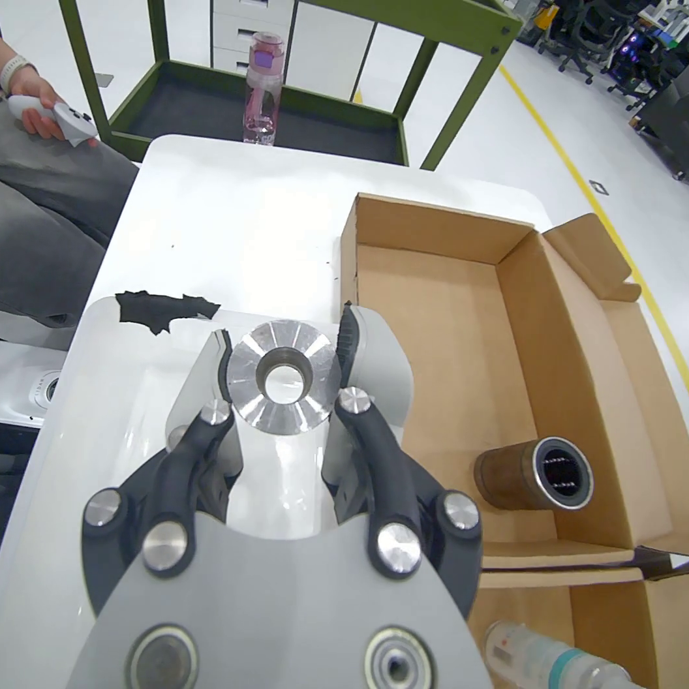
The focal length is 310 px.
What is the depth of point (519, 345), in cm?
33.7
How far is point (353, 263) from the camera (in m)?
0.297
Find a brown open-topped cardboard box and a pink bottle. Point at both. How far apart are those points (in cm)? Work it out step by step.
Brown open-topped cardboard box: at (522, 333), depth ≈ 33.7 cm
Pink bottle: at (264, 77), depth ≈ 59.8 cm
Offset in the image plane ≈ 59.6 cm
Depth offset = 59.8 - 33.7 = 26.1 cm
Straight-line distance = √(offset in the image plane² + depth offset²) = √(59.6² + 26.1²) = 65.1 cm
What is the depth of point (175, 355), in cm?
27.0
